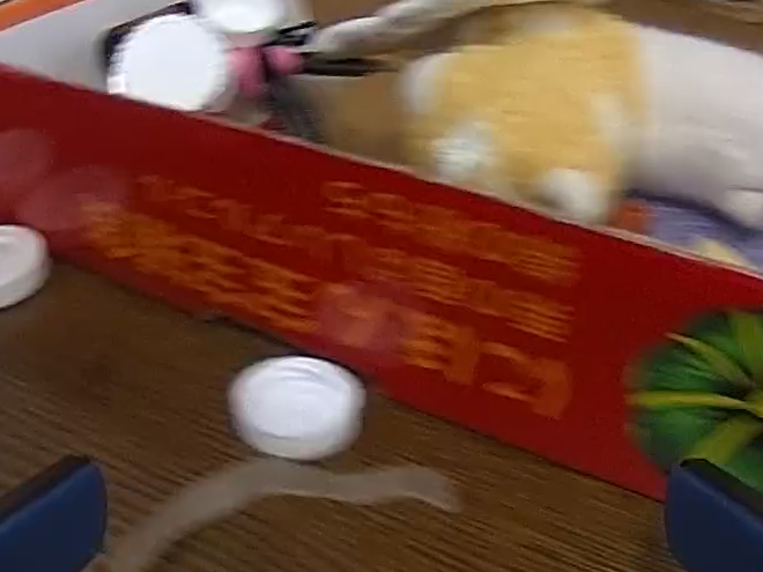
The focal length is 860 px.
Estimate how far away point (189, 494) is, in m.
0.197
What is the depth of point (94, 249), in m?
0.262
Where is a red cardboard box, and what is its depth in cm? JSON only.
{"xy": [615, 354], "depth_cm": 18.2}
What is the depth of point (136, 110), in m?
0.218
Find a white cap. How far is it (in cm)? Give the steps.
Position in the image: (294, 406)
Edge pixels: (230, 408), (362, 408)
Span in the image = 362 - 230 = 132 px
Physical span: about 3.3 cm
Distance from the camera = focal length * physical span / span in the image = 860 * 3.3 / 132 = 21.5 cm
